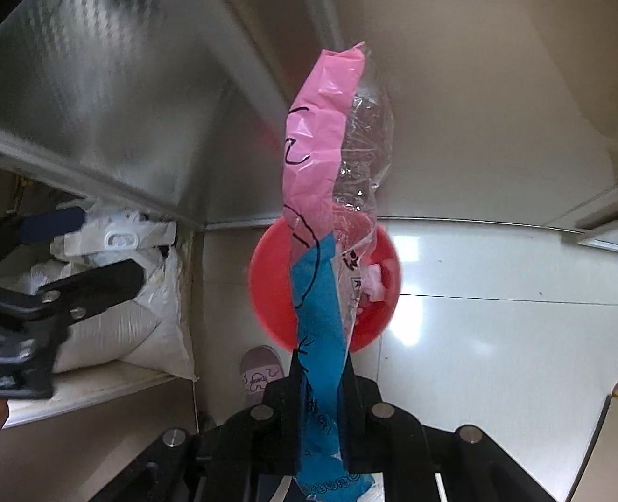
In camera coordinates, the spot at column 246, row 272 has a depth of 643 millimetres.
The vector from the spot at column 217, row 375 to the spot at column 296, row 396 has a length of 629 millimetres.
The range from the camera to the spot at column 345, row 64 is 89 millimetres.
From where the picture was taken, the spot at column 492, row 177 is about 292 millimetres away.
The distance from the spot at column 284, row 240 to the spot at column 246, row 272 is 257 millimetres.
The z-distance from the camera to the spot at column 296, row 396 is 82 millimetres.
